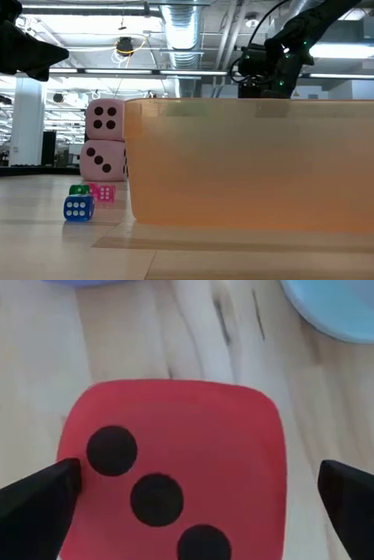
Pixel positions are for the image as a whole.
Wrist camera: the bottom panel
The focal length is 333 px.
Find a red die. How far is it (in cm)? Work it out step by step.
Location: (174, 487)
Opposite edges: (81, 488), (285, 488)
Span in pixels = 285 - 81 = 204 px
Real span ≈ 6.7 cm
Depth = focal length × real span / span in pixels = 333 × 6.7 / 204 = 10.9 cm
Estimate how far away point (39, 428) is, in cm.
19.0
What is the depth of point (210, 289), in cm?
19.2
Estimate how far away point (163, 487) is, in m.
0.108
